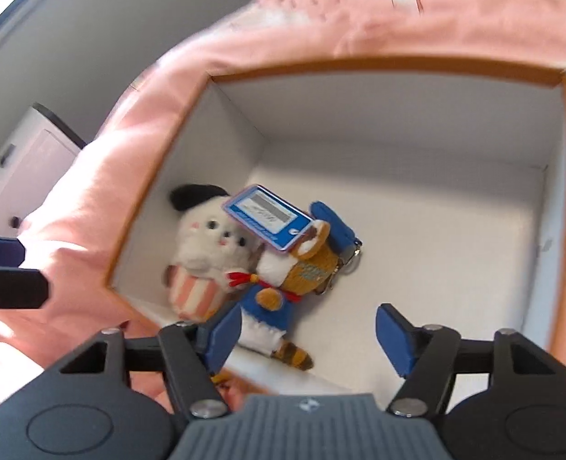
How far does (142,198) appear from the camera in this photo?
0.272 m

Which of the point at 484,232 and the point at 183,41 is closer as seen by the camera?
the point at 484,232

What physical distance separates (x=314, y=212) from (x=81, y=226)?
0.732 feet

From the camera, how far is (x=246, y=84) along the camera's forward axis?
0.969 feet

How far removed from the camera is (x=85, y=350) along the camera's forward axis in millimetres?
74

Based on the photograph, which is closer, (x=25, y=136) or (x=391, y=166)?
(x=391, y=166)

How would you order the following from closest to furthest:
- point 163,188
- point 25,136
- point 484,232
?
point 484,232, point 163,188, point 25,136

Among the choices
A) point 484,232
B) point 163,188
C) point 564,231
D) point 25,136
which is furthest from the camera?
point 25,136

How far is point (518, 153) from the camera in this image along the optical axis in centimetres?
21.9

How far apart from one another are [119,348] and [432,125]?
0.855 feet

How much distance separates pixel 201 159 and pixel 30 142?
2.120 ft

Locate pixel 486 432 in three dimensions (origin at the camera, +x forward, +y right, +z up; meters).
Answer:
(0.044, 0.035, -0.036)

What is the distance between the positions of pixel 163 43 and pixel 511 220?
1.405m

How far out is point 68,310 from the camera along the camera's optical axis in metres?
0.273

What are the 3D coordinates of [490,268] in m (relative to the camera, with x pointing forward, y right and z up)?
(0.227, 0.160, -0.031)

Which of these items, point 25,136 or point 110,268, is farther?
point 25,136

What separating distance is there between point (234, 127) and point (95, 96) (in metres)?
1.128

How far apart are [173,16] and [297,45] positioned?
3.731 ft

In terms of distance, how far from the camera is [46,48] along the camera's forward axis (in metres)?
0.895

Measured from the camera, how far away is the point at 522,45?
0.829 ft

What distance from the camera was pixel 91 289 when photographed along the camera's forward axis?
0.284 metres

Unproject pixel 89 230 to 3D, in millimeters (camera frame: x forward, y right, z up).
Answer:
(289, -187, -1)

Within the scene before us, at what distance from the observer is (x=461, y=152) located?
25.8cm
